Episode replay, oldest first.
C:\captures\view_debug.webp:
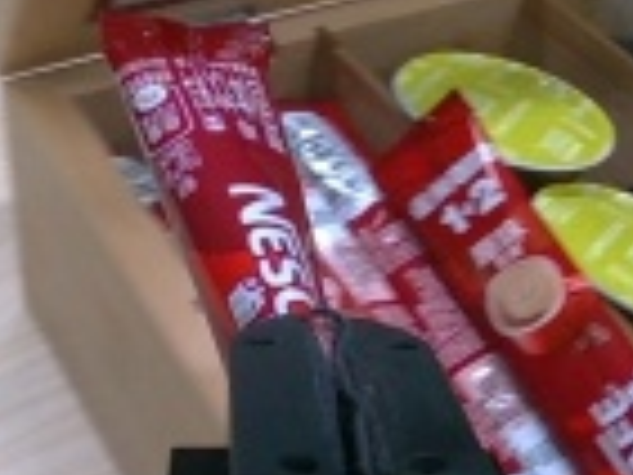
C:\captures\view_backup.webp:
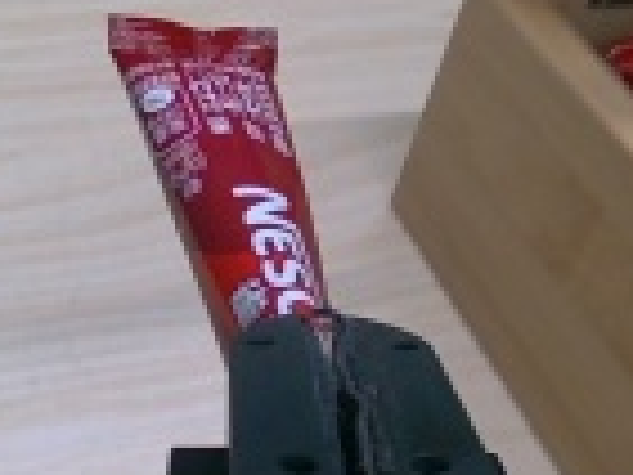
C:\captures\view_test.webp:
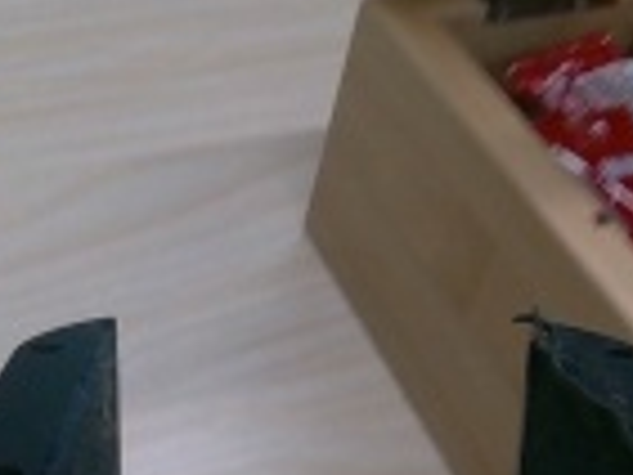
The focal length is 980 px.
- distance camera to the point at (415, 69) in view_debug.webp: 246 mm
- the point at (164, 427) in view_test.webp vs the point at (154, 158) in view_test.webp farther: the point at (154, 158) in view_test.webp
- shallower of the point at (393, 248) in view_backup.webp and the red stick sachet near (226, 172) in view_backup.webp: the red stick sachet near (226, 172) in view_backup.webp
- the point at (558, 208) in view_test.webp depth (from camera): 187 mm
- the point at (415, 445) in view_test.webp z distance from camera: 233 mm
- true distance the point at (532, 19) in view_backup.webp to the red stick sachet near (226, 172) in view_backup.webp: 140 mm
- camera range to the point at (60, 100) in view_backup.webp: 297 mm
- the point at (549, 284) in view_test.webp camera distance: 189 mm
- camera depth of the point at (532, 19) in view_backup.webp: 235 mm
